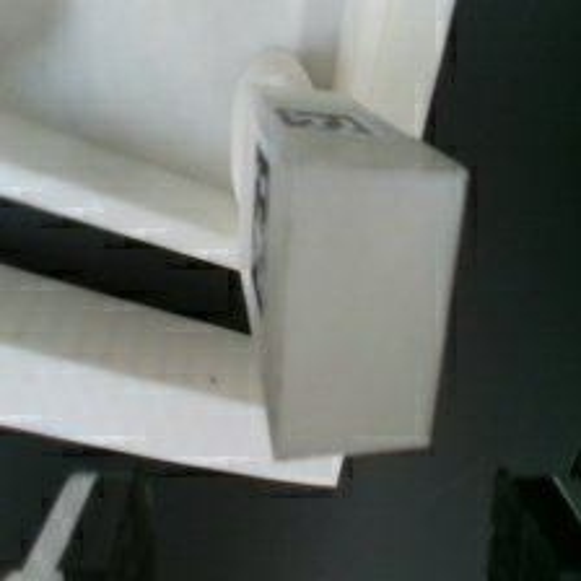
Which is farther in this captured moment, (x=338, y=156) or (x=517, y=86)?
(x=517, y=86)

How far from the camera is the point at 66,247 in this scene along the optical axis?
0.164 m

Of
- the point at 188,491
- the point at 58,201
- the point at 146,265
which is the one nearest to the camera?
the point at 58,201

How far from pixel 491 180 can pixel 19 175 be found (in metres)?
0.181

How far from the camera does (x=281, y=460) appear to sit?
2.81 inches

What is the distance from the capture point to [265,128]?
0.290 ft

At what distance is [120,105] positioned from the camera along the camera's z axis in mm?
151

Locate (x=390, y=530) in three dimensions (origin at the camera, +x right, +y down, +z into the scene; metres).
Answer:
(0.054, 0.077, 0.231)

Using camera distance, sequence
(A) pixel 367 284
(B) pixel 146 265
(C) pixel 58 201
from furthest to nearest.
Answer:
(B) pixel 146 265
(C) pixel 58 201
(A) pixel 367 284

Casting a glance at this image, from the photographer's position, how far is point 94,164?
0.146m

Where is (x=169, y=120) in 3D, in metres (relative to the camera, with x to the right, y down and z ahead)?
(-0.047, -0.035, 0.155)

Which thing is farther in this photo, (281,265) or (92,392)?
(92,392)

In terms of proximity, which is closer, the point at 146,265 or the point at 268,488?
the point at 146,265

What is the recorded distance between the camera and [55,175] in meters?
0.134

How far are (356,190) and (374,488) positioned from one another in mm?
175

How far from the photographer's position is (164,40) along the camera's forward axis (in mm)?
147

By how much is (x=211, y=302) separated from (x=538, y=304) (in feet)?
0.518

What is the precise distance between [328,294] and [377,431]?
1.9 cm

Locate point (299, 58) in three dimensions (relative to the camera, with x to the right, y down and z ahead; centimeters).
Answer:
(0.2, -4.8, 15.4)

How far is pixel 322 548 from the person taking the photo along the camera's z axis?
228 mm

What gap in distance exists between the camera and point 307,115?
9.4cm

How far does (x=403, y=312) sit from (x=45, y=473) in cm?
18.6
